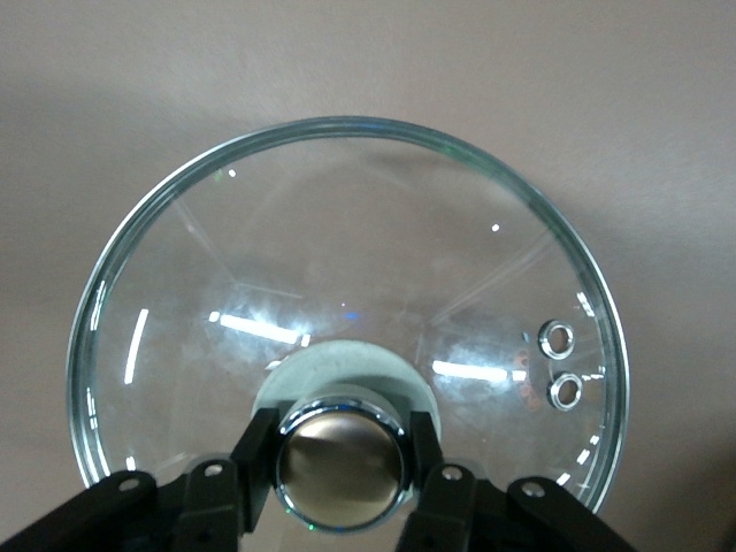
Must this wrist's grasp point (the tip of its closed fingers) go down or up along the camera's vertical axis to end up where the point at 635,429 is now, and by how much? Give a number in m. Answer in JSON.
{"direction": "down", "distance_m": 0.040}

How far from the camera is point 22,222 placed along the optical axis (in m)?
0.30

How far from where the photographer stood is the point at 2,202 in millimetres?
297

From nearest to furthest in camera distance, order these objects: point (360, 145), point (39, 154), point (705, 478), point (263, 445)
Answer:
1. point (263, 445)
2. point (360, 145)
3. point (39, 154)
4. point (705, 478)

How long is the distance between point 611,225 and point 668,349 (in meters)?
0.09

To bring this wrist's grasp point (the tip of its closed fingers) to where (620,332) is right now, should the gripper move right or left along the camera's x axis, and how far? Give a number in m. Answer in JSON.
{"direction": "right", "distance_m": 0.113}

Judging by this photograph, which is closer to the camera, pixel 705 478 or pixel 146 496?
pixel 146 496

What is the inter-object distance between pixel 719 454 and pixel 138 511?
0.36 metres

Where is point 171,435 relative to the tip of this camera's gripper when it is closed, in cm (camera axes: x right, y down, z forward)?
(-9.3, 1.8, 6.6)

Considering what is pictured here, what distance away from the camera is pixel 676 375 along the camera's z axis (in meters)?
0.29

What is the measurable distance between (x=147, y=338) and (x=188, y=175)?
99 millimetres

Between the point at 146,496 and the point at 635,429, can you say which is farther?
the point at 635,429

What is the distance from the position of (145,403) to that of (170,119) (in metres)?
0.17

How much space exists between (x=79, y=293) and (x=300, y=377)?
24.4 cm

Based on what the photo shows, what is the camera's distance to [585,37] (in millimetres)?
247

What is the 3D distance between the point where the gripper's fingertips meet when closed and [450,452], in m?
0.12

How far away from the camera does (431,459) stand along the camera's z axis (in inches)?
4.97

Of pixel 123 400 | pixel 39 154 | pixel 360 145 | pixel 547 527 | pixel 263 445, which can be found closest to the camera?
pixel 547 527

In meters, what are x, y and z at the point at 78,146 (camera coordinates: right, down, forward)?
(-0.188, -0.086, 0.283)

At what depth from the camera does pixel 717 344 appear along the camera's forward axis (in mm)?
284

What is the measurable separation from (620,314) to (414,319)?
0.443ft

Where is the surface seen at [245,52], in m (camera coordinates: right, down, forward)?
(-0.074, -0.135, 0.261)

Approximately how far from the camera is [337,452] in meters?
0.13

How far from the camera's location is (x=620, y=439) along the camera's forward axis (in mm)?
190

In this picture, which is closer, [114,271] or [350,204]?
[114,271]

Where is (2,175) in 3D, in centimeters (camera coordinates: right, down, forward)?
(-24.4, -7.0, 29.2)

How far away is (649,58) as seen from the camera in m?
0.25
